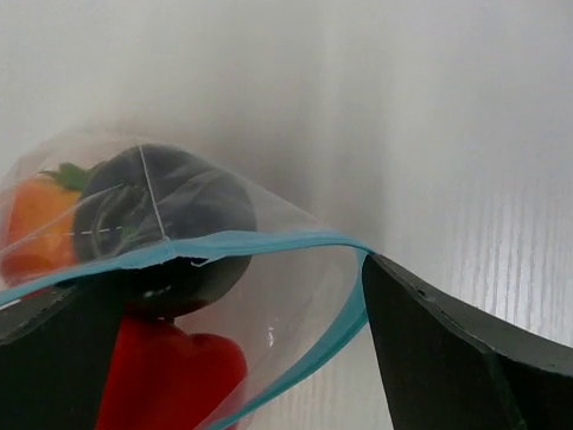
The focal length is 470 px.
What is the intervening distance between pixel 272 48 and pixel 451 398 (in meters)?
0.209

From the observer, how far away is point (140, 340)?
0.515ft

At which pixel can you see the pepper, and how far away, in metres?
(166,389), 0.160 metres

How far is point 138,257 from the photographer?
144 mm

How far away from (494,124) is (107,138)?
0.209 m

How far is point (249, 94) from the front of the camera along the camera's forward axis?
0.253m

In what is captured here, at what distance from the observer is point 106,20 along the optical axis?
0.896ft

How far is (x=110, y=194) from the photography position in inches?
6.72

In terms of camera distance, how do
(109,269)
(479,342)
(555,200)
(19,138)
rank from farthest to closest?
1. (19,138)
2. (555,200)
3. (109,269)
4. (479,342)

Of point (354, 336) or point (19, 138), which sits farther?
point (19, 138)

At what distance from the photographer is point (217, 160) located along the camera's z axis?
0.836 ft

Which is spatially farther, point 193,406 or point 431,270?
point 431,270

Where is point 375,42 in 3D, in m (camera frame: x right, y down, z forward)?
(0.046, -0.089, 0.241)

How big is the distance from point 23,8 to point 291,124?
19.8cm

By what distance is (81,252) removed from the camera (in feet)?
0.511

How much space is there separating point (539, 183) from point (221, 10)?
0.618 ft

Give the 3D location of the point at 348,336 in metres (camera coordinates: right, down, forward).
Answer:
(0.031, 0.061, 0.238)

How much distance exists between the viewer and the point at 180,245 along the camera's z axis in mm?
146
